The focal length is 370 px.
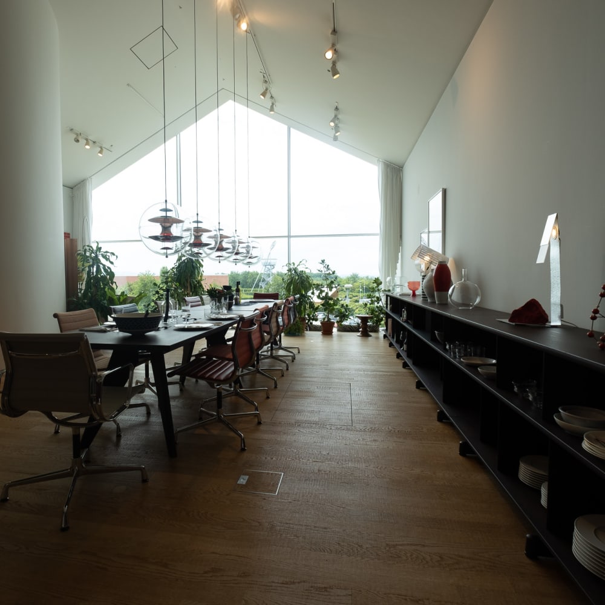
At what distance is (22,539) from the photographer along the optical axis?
5.22 ft

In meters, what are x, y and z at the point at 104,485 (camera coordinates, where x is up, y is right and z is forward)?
(-1.00, -1.09, 2.02)

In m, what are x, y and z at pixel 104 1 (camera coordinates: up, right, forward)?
(3.94, -2.58, 4.82)

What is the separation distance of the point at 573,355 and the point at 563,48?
1.85 meters

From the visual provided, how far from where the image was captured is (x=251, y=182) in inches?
330

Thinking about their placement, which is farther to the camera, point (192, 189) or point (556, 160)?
point (192, 189)

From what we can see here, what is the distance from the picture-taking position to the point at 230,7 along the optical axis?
4.39 metres

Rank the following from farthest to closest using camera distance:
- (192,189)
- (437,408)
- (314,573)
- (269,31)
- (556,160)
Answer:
(192,189), (269,31), (437,408), (556,160), (314,573)

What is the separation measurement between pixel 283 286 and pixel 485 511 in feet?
20.9

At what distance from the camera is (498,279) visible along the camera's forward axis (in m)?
3.03

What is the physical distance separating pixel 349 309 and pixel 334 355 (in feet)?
8.54

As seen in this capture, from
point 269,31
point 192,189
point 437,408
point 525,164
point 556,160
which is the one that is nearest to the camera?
point 556,160

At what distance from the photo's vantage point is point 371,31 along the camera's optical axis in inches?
157

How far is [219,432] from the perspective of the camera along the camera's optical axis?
2.70 metres

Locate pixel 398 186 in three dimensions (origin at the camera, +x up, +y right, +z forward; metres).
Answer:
(2.42, 2.01, 7.70)

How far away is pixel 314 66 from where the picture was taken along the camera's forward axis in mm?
5117

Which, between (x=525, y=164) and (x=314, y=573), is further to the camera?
(x=525, y=164)

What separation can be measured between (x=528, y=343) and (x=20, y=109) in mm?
5467

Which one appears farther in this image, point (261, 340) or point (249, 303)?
point (249, 303)

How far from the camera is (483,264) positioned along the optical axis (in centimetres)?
333

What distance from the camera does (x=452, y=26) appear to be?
3576 mm

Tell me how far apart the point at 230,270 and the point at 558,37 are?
24.6 ft

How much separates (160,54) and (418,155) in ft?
14.8
